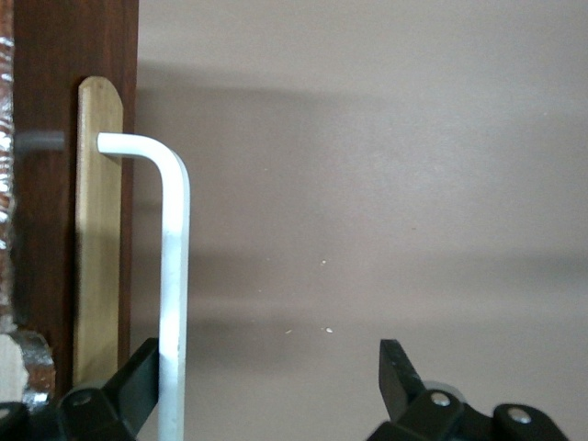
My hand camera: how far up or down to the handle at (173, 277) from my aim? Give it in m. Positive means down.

-0.045

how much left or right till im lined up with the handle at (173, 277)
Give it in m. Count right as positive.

-0.036

